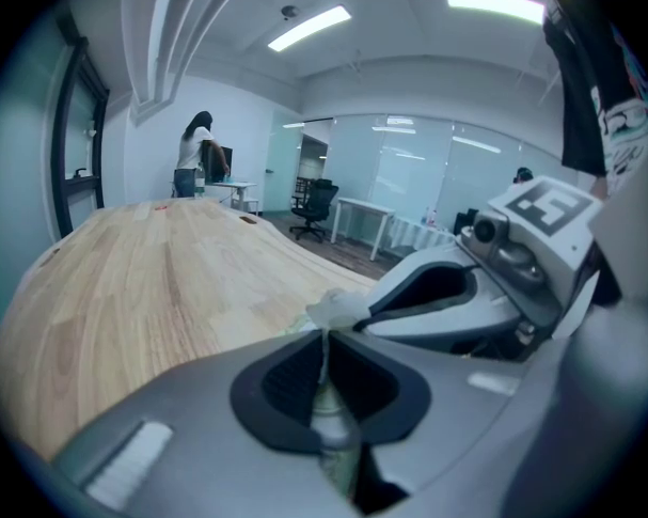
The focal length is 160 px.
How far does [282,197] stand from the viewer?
144.89 inches

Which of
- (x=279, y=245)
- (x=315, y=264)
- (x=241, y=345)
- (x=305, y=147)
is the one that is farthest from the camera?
(x=305, y=147)

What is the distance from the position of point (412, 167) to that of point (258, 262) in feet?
9.548

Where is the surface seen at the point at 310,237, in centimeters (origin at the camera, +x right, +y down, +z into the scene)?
(-24.6, -38.0, 281.6)

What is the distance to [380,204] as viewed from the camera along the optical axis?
8.897 ft

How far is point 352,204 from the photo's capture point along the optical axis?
2.328 m

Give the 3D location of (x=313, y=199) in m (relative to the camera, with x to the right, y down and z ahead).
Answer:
(-0.194, -1.095, 2.813)

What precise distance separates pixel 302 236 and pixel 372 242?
131.4 cm

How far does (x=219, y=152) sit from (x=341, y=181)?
224.0cm

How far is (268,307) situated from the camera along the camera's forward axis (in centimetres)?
21.5

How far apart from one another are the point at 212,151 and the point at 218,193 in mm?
1148

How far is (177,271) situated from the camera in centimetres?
22.8

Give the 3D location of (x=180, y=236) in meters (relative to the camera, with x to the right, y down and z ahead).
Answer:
(-0.384, -0.057, 0.344)

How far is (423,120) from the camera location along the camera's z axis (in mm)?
1861

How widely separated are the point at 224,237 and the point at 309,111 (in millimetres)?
4240

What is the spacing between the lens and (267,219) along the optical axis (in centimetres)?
323.1

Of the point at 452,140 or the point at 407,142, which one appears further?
the point at 407,142

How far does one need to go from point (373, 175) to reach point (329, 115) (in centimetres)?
172.9

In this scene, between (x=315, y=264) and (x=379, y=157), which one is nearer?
(x=315, y=264)

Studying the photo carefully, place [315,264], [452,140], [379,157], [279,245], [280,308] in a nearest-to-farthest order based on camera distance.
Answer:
[280,308], [315,264], [279,245], [452,140], [379,157]

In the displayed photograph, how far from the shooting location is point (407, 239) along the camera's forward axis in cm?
186.3

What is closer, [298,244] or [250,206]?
[298,244]

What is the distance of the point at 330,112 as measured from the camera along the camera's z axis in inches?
105.52
